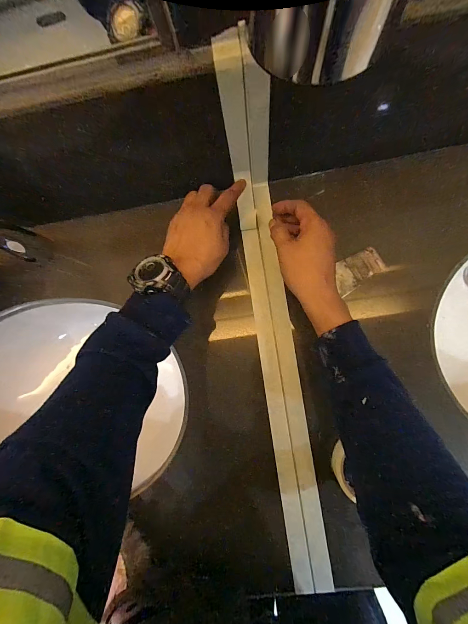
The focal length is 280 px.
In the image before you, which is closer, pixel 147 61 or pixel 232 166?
pixel 147 61

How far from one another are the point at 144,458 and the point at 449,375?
2.196 feet

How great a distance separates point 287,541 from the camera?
0.386 metres

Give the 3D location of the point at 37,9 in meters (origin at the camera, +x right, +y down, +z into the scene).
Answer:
(-0.409, -0.629, 0.585)

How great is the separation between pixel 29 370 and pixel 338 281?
2.147 ft

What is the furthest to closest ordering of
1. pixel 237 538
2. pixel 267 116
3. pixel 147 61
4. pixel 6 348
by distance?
pixel 6 348, pixel 237 538, pixel 267 116, pixel 147 61

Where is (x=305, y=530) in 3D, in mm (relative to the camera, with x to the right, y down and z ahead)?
(97, 300, 386)

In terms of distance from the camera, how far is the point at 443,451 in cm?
27.5

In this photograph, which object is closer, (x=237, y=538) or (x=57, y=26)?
(x=237, y=538)

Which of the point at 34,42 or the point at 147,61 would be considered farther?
the point at 34,42

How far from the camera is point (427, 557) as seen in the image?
10.07 inches

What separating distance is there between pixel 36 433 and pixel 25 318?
44.7cm

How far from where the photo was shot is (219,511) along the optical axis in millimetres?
389

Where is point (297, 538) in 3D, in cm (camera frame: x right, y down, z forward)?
(8.7, 31.0, 38.6)

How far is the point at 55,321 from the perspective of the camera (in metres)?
0.629

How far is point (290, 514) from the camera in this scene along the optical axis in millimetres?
390

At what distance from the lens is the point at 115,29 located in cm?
36.9

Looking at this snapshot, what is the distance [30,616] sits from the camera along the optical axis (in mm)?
158

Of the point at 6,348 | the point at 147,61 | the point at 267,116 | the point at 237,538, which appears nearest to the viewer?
the point at 147,61

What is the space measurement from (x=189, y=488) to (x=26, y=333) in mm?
466

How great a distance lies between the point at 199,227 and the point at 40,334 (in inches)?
19.01

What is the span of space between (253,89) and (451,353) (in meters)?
0.640

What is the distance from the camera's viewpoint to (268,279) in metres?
0.430
